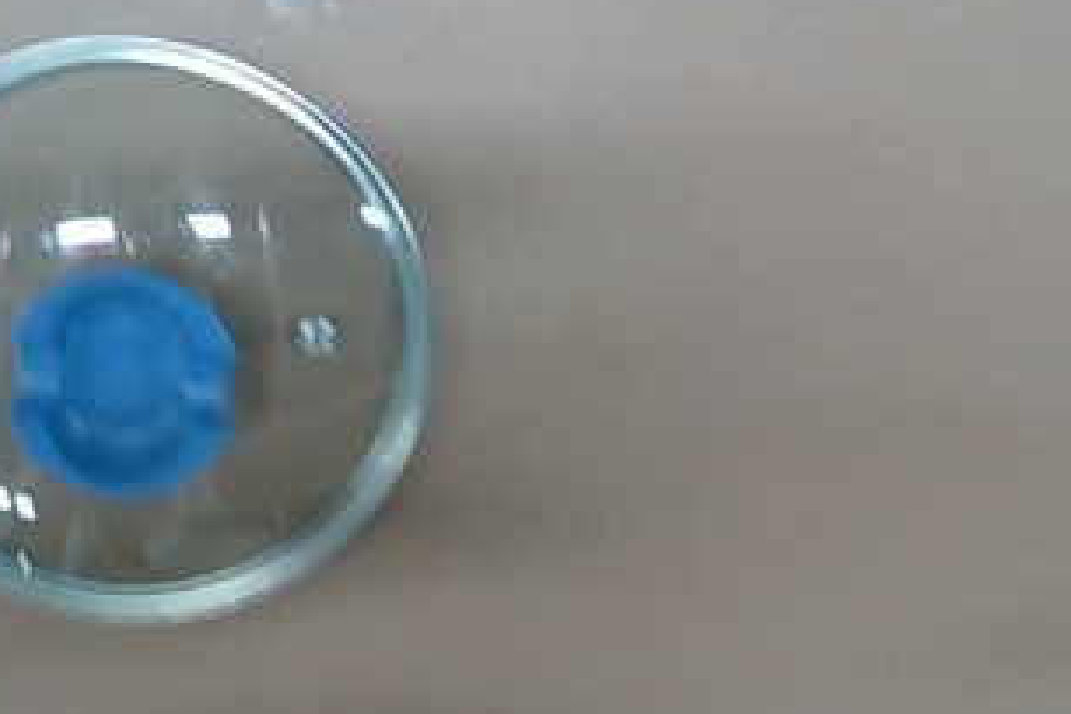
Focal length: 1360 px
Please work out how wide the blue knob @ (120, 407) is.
approx. 2.3in
